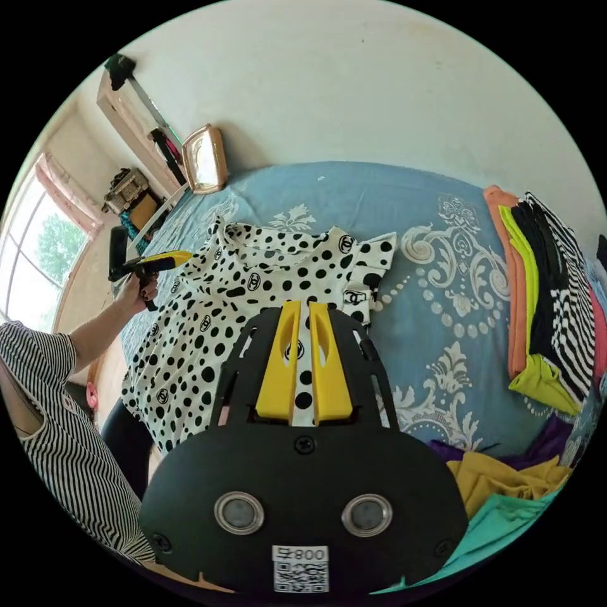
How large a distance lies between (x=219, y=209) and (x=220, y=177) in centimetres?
22.4

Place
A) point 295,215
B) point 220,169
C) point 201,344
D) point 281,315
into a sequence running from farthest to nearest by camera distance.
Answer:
point 220,169 → point 295,215 → point 201,344 → point 281,315

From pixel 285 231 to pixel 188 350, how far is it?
319 millimetres

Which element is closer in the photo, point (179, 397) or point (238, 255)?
point (179, 397)

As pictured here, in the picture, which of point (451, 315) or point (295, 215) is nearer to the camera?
point (451, 315)

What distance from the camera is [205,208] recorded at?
2.002 ft

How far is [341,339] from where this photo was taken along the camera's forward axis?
3.50 inches

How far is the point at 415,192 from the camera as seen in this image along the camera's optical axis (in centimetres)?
29.8

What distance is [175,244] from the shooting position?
1.858 ft

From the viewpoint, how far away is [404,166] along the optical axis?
346 mm

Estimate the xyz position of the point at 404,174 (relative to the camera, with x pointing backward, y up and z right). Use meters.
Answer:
(-0.331, 0.346, 0.264)

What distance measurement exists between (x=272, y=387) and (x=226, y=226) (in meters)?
0.464

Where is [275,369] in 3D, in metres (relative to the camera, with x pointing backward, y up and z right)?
(-0.074, -0.026, -0.012)

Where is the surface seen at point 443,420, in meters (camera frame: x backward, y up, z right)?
(-0.145, -0.130, 0.167)

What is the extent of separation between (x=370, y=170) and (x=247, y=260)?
1.314 ft

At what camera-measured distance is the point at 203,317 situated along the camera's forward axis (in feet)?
1.080

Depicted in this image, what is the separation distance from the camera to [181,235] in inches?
22.87

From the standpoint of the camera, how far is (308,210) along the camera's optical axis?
0.366 metres

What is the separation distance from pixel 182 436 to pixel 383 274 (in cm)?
42.6

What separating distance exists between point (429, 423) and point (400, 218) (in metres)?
0.336

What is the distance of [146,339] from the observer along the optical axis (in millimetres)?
372

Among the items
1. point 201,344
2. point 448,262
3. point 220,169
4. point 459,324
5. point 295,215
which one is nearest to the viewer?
point 459,324

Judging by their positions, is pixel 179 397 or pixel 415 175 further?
pixel 415 175
